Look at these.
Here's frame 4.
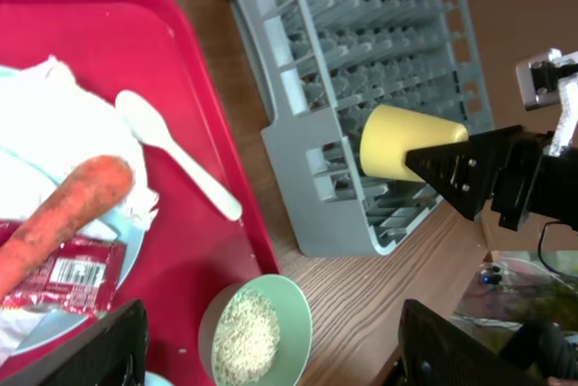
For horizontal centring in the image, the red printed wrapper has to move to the right.
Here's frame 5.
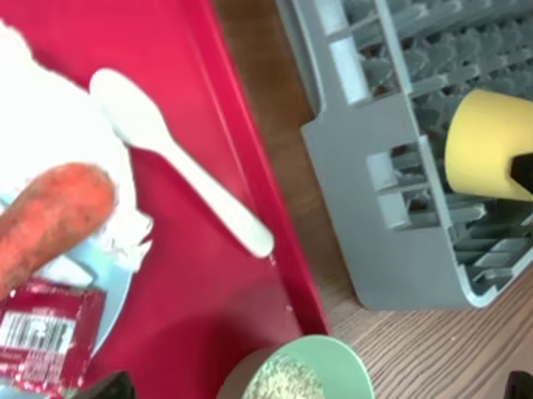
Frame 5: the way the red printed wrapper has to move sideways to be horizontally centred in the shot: right.
